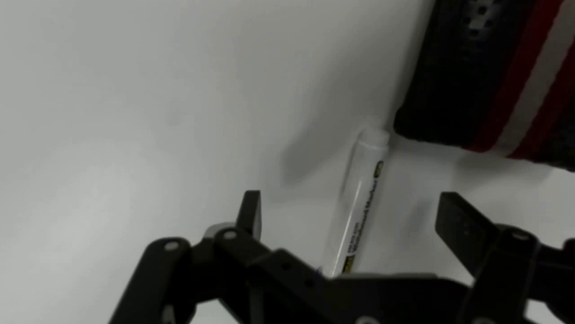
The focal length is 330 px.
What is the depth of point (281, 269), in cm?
9.0
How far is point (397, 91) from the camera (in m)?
0.157
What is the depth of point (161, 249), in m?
0.105
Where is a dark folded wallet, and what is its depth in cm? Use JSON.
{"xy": [472, 85], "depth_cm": 13.2}
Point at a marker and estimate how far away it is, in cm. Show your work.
Location: (360, 194)
Opposite edges: (338, 197), (371, 206)
Apparent size = sqrt((371 - 338)^2 + (206 - 197)^2) = 34 px
Actual size ≈ 1.8 cm
Distance = focal length * actual size / apparent size = 330 * 1.8 / 34 = 17.5 cm
